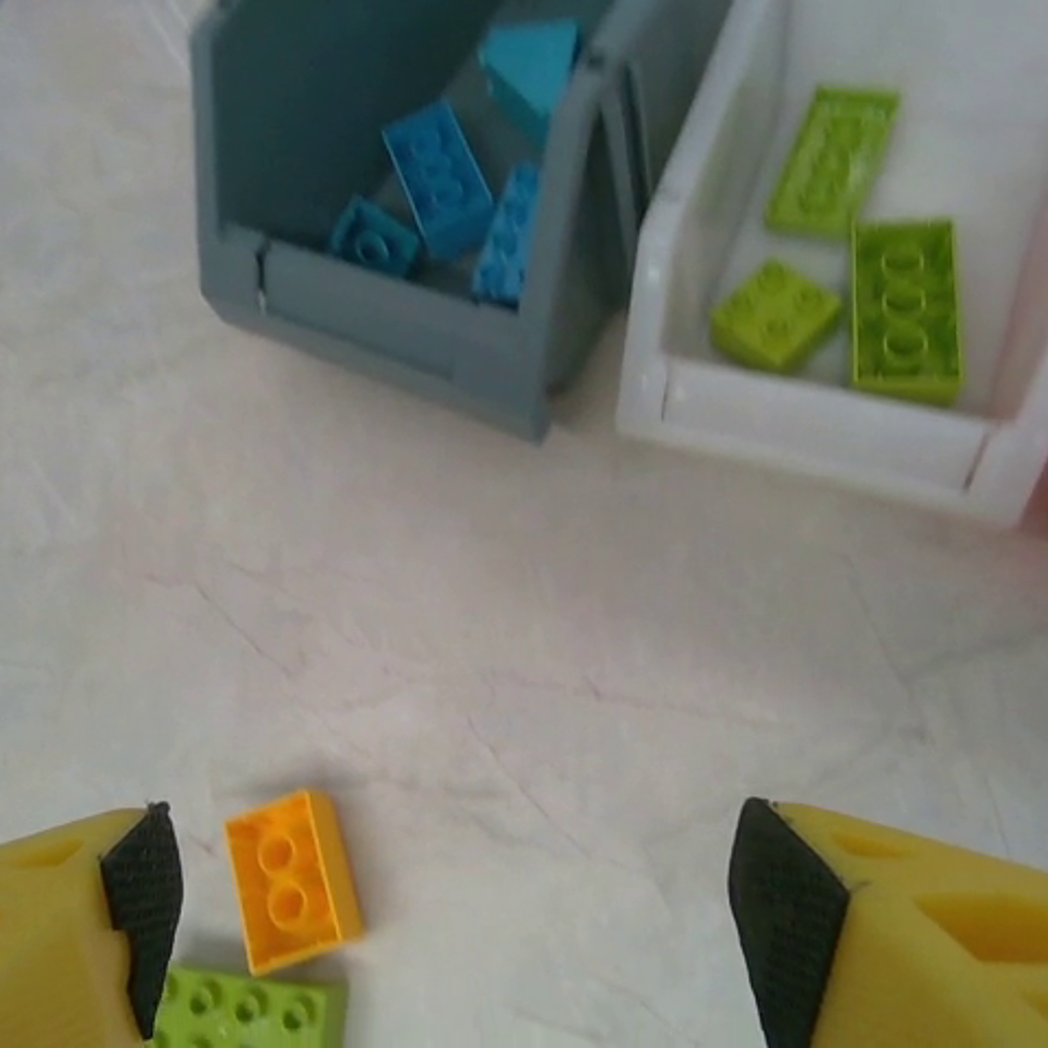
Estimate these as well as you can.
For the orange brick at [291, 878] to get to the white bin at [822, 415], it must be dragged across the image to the right.
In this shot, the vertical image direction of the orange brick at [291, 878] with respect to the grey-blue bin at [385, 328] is down.
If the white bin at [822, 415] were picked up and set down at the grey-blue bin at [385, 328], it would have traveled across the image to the left.
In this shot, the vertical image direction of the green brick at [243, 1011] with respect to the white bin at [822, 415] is down.
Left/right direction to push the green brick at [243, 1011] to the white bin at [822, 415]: right.
